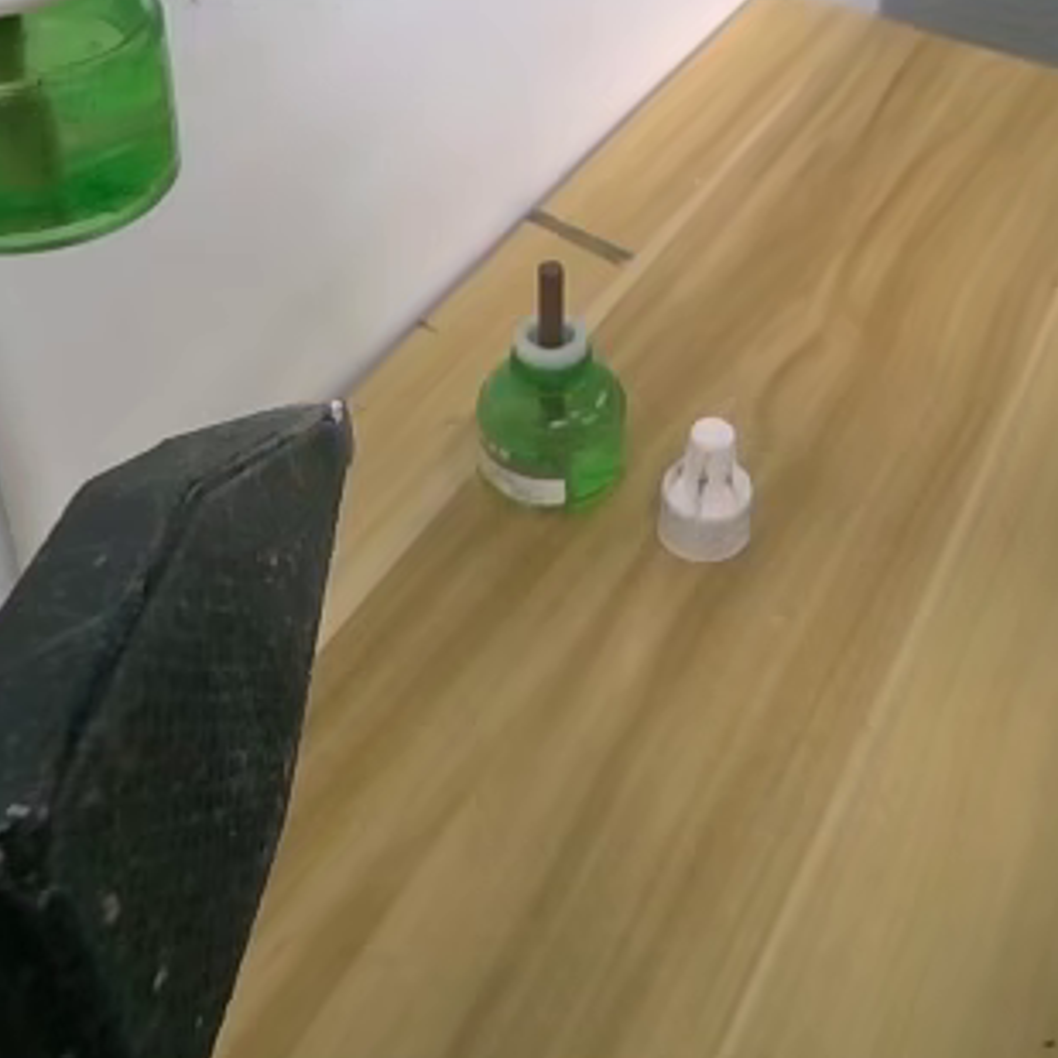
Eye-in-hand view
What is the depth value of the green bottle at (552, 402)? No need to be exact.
about 15 inches
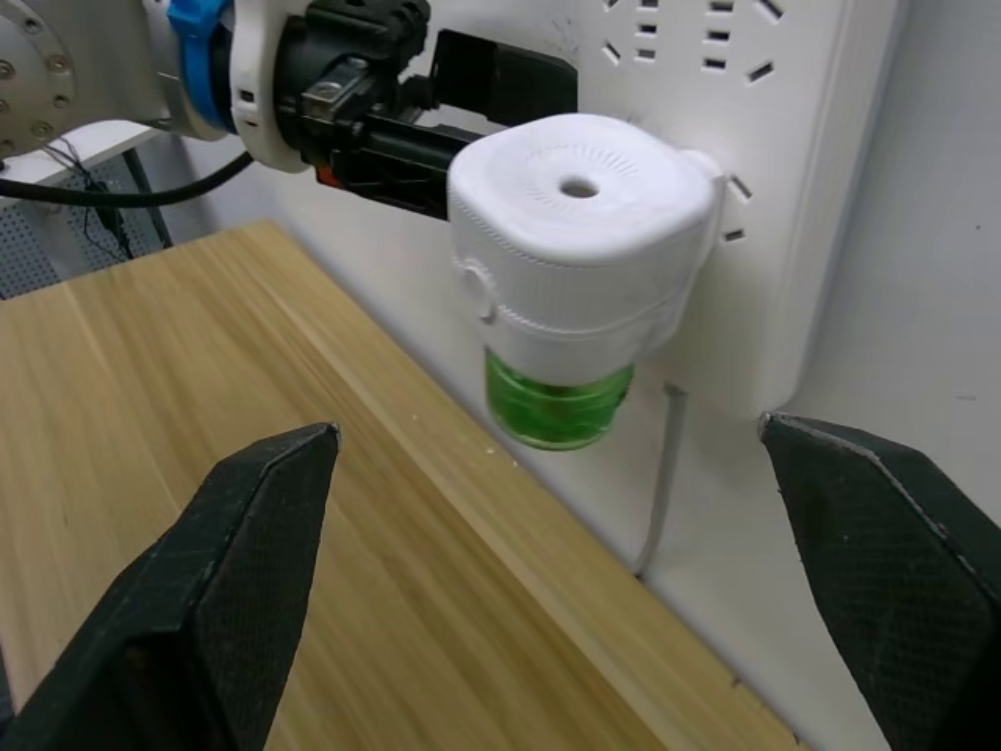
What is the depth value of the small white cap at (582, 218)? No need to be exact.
about 5 inches
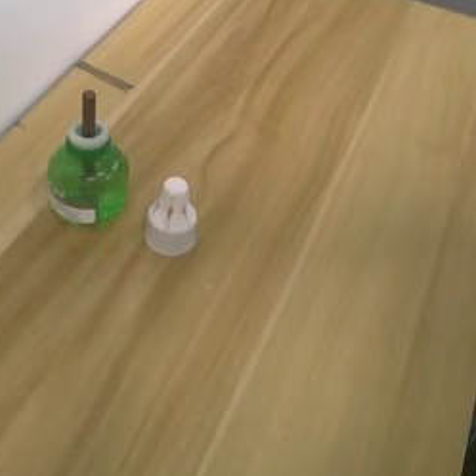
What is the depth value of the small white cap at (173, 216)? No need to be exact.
about 16 inches
